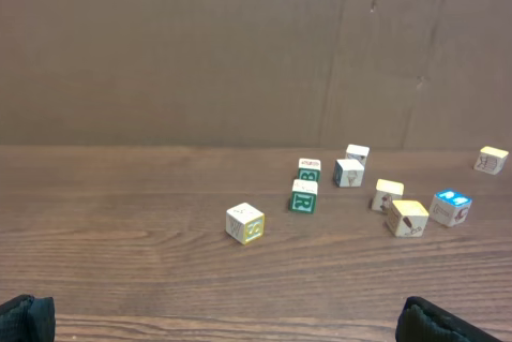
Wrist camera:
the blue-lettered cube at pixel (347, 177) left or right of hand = right
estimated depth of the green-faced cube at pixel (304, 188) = 42.7 centimeters
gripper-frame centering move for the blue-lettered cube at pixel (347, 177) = right: 18.6 centimeters / down: 12.1 centimeters
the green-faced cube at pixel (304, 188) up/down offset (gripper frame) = down: 11.1 centimeters
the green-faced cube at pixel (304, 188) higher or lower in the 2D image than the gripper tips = higher
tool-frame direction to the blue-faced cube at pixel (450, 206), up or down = down
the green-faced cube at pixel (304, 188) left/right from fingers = right: 11.3 centimeters
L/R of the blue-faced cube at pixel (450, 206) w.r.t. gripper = right
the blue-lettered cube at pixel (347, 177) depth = 48.1 centimeters
